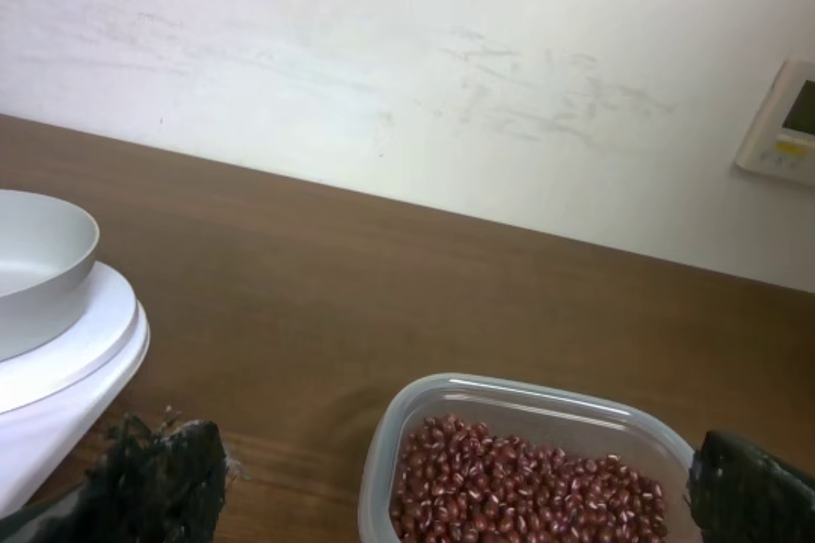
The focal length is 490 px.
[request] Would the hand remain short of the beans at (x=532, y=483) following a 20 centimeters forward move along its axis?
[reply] No
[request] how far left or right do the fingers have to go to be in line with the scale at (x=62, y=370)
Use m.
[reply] Probably 0.209 meters left.
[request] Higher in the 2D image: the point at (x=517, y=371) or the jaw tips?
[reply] In the 2D image, the point at (x=517, y=371) appears higher than the jaw tips.
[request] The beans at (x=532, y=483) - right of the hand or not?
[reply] Yes
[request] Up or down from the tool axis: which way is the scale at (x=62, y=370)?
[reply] Shift down.
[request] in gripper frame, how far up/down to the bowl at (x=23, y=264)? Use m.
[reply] Go 0.048 meters down.
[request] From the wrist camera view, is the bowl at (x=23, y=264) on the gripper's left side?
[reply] Yes
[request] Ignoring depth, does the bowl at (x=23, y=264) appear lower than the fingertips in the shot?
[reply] No.
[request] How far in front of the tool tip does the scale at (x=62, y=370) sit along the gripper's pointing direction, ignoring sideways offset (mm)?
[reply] Estimated 133 millimeters.
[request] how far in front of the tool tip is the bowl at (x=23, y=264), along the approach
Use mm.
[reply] Estimated 195 millimeters.
